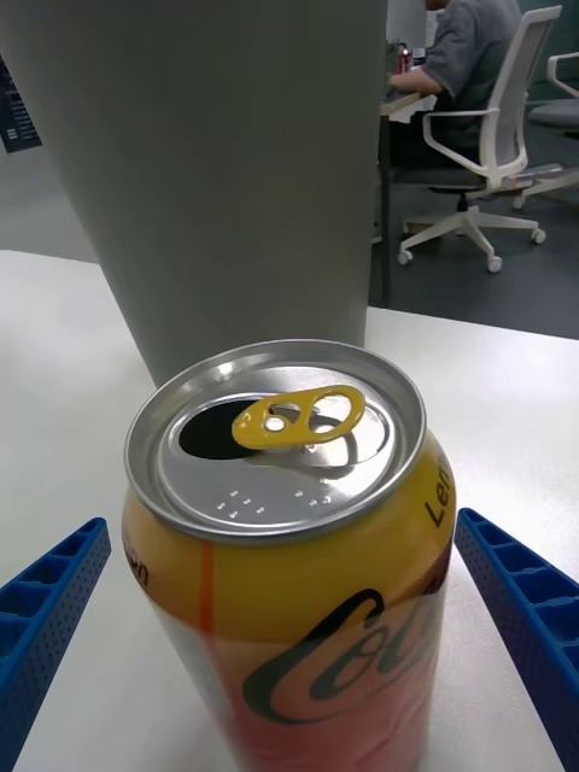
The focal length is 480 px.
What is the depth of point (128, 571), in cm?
21.4
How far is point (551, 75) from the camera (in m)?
2.033
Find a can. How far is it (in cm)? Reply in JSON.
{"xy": [300, 543], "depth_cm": 7.2}
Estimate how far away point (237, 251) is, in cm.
23.0
